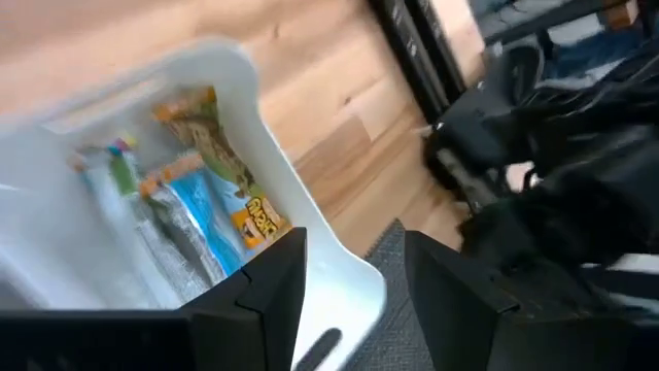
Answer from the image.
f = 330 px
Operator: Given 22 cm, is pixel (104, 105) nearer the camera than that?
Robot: yep
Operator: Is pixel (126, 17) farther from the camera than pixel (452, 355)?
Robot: yep
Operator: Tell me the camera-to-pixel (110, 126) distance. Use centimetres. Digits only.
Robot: 19.2
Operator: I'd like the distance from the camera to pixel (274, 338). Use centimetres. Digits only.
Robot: 6.5
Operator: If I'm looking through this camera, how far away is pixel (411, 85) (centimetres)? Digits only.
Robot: 39.1
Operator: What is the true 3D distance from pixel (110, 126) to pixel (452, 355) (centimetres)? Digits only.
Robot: 20.8
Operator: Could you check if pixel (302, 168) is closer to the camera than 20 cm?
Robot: nope
